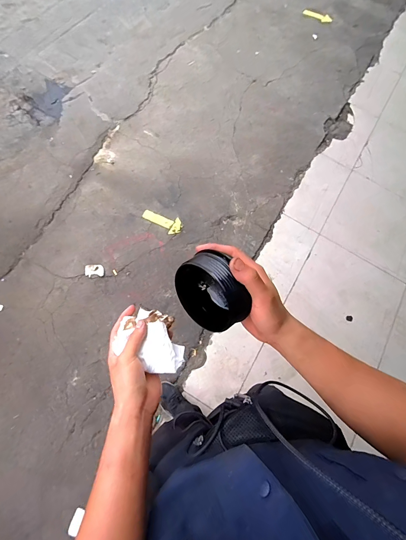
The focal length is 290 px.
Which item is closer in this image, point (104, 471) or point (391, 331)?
point (104, 471)

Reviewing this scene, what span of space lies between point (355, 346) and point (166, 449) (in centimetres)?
138.8

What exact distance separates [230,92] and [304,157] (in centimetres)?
82.0

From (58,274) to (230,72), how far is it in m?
2.073

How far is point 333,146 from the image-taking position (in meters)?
2.116

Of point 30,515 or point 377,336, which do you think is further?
point 377,336

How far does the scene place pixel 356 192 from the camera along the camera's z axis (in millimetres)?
1983

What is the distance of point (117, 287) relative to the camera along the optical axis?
1692mm

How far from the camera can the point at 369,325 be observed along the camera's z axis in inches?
65.51

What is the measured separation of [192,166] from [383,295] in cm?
147.7

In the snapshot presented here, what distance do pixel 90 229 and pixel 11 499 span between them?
55.38 inches

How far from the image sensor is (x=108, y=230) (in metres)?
1.862

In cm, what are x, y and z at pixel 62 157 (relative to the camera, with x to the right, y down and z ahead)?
(-99.2, -80.2, 206.9)

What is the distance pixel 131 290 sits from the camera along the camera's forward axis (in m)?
1.666

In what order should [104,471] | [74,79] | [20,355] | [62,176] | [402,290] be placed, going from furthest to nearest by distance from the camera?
[74,79]
[62,176]
[402,290]
[20,355]
[104,471]

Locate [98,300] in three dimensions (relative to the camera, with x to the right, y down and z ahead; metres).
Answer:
(-0.598, 0.174, 1.664)

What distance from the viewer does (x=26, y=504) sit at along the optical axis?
4.203ft

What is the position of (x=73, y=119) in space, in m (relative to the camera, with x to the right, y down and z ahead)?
(-0.970, -1.132, 2.191)

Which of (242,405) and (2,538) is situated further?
(2,538)

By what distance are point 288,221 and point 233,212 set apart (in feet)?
1.167

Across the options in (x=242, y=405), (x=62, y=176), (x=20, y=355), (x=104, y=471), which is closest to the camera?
(x=104, y=471)

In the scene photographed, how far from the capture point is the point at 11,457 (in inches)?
53.13

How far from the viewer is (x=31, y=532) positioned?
4.061 feet
